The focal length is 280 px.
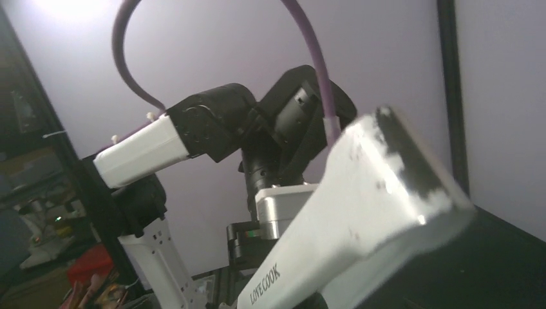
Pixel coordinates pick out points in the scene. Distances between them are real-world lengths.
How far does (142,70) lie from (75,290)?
69.4cm

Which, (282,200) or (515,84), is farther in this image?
(515,84)

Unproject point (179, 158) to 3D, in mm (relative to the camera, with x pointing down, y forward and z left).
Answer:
(4, 300, 98)

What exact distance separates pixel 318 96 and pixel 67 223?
144.6cm

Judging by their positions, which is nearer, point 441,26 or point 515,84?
point 515,84

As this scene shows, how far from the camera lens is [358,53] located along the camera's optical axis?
0.719 m

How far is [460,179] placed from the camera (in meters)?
0.824

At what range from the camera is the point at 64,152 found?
2.256 ft

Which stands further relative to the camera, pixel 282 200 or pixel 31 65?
pixel 31 65

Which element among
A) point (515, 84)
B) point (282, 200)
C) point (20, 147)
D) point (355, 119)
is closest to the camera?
point (282, 200)

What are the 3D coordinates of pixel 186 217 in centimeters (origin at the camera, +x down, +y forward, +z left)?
(17.9, 79.5, 23.9)

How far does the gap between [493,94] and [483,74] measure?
54mm

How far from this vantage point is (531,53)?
0.538 meters

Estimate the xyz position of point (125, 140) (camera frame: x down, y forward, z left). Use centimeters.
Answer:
(-1.8, 33.9, 17.6)

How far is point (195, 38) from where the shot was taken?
67.4 cm

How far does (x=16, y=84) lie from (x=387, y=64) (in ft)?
3.150

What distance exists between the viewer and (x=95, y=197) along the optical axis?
39.5 centimetres

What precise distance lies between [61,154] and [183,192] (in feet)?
1.021

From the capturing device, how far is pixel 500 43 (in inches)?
23.38

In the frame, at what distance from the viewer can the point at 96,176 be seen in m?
0.382

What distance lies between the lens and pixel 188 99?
26.3 centimetres

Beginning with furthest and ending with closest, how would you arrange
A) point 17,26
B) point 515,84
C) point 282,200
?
1. point 17,26
2. point 515,84
3. point 282,200

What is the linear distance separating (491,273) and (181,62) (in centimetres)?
83.8
